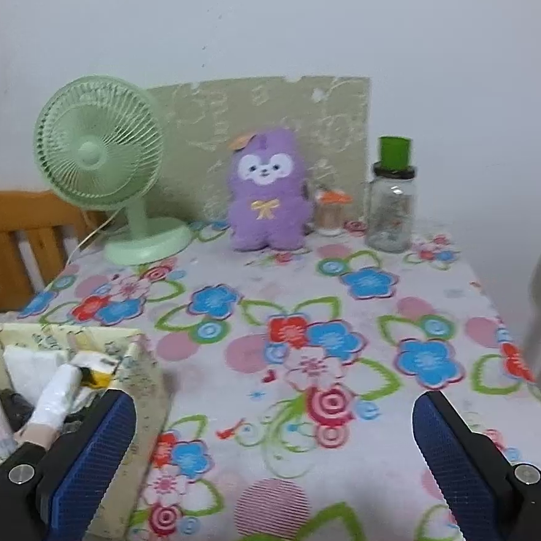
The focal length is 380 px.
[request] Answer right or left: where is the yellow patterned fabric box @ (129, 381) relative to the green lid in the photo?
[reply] Left
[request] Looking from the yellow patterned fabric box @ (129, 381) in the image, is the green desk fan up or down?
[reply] Up
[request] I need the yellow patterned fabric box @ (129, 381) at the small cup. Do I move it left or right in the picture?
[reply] Right
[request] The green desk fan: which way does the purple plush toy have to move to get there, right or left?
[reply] Left
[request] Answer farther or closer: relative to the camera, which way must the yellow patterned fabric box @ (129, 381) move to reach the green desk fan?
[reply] Farther
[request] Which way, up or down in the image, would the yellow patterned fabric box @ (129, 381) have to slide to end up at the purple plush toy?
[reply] Up
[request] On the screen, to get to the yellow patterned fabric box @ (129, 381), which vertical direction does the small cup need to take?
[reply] Down
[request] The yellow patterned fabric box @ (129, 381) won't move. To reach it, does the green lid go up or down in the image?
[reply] Down
